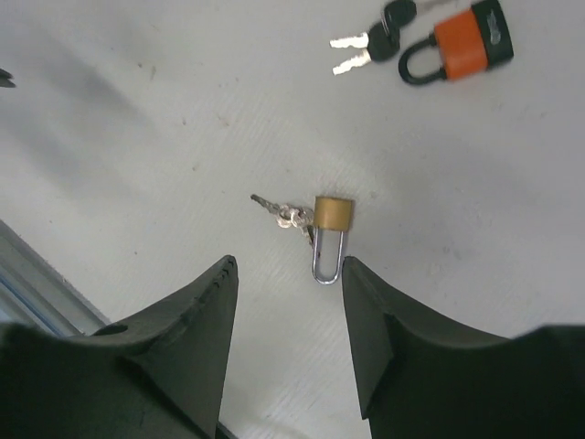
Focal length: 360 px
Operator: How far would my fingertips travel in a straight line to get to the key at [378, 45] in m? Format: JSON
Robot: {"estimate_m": 0.203}
